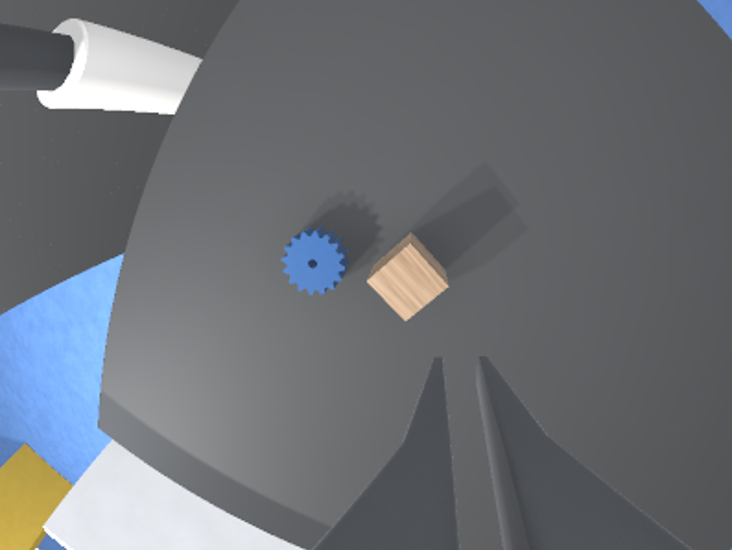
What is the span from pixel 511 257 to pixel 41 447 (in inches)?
96.78

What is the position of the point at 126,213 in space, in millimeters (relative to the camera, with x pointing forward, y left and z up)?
(709, 509, 134)

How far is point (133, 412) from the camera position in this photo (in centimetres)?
39.0

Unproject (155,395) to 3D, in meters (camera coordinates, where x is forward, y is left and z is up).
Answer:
(0.374, 0.237, -0.127)

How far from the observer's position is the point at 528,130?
0.827ft

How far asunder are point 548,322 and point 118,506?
0.613 metres

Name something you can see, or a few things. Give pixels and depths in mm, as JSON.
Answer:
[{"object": "cube", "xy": [408, 277], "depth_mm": 257}, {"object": "gear", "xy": [319, 251], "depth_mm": 280}]

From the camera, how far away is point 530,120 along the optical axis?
250 mm

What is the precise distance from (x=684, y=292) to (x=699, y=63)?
21.1 cm

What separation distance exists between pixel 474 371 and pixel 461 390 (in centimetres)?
2.2

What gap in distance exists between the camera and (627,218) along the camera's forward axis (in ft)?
0.845

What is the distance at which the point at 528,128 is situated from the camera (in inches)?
9.91

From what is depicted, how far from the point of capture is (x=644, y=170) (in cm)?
24.4

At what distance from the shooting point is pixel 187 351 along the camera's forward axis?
348 mm

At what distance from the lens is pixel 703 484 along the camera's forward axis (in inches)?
12.92
